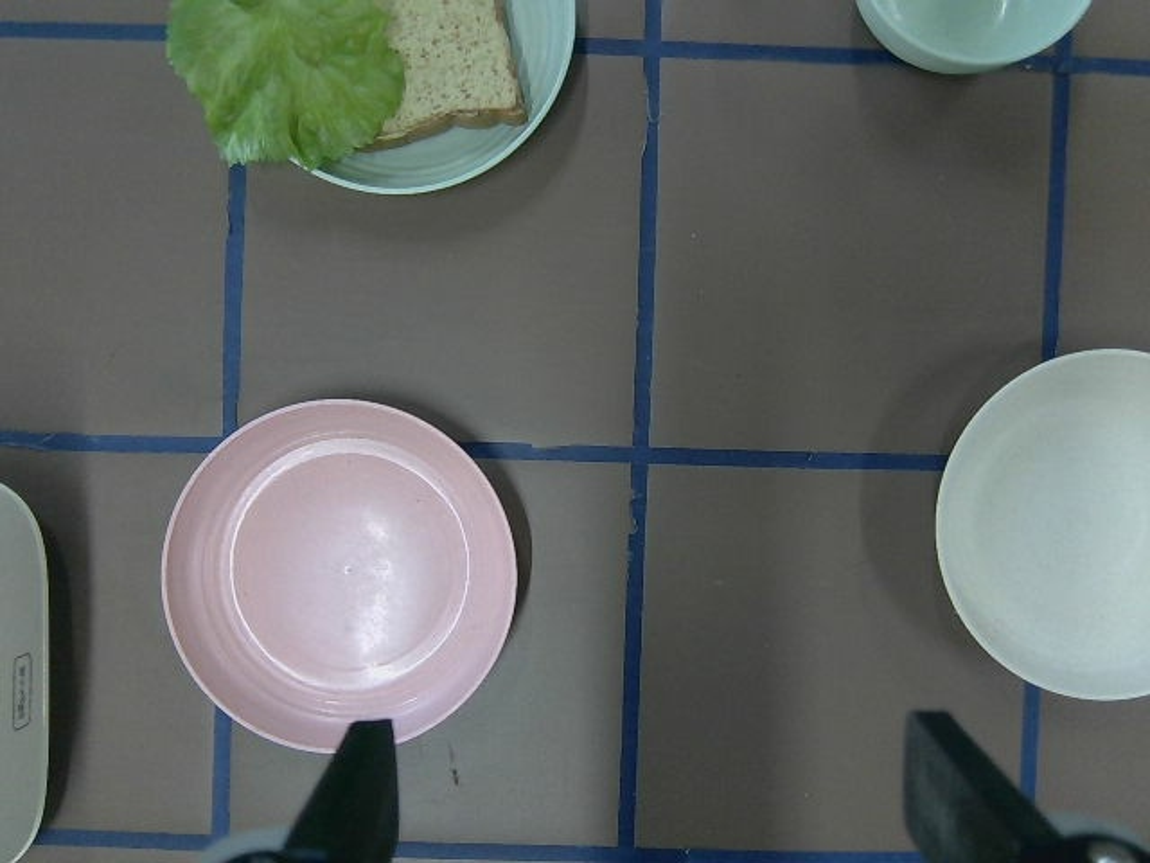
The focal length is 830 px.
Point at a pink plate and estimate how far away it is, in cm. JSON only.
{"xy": [340, 572], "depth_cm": 49.2}
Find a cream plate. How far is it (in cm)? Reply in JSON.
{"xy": [1061, 522], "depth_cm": 49.3}
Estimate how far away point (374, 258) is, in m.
0.490
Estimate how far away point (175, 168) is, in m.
0.487
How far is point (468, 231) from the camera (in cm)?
49.0
